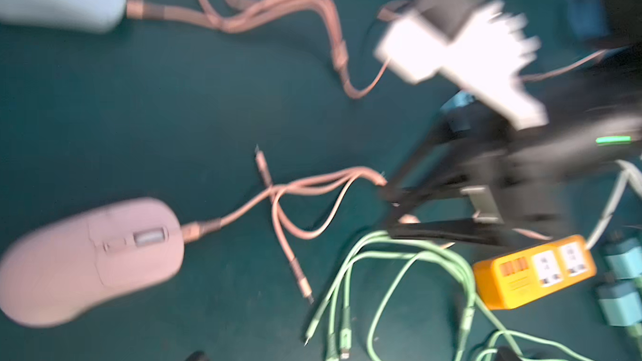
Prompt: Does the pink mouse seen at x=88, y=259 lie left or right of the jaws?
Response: Easy: left.

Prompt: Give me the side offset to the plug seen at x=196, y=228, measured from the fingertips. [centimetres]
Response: Approximately 12.5 centimetres left.

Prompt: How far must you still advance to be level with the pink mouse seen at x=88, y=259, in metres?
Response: About 0.100 metres.

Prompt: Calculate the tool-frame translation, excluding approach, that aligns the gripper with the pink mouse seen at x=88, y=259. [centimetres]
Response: Move 17.2 centimetres left and 5.2 centimetres down.

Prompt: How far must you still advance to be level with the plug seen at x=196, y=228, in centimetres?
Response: It's 15.0 centimetres.

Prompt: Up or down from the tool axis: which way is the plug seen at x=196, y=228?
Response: The gripper should go down.

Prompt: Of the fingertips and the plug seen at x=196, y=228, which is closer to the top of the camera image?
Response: The plug seen at x=196, y=228 is closer to the top edge than the fingertips.

